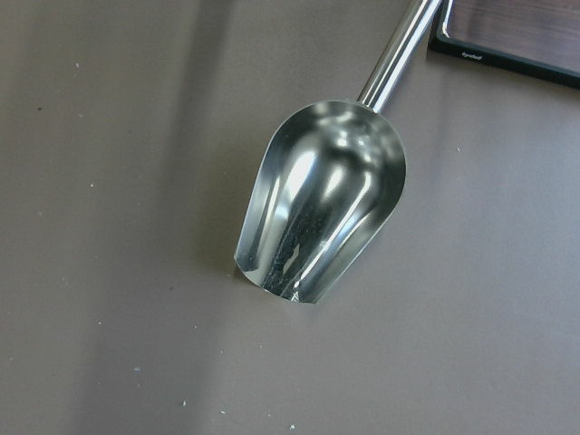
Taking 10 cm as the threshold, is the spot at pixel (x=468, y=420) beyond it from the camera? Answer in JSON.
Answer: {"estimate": true}
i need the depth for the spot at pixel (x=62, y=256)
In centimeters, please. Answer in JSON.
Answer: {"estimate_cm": 30.7}
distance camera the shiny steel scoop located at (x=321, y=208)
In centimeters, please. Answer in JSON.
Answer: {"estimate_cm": 29.9}
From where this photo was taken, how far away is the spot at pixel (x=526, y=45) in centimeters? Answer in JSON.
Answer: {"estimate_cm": 33.2}
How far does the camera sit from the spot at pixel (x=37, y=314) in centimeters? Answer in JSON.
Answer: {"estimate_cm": 30.4}
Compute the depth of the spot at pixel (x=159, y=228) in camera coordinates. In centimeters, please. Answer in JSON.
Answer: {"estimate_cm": 31.3}
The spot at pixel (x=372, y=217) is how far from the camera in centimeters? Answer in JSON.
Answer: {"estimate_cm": 29.5}
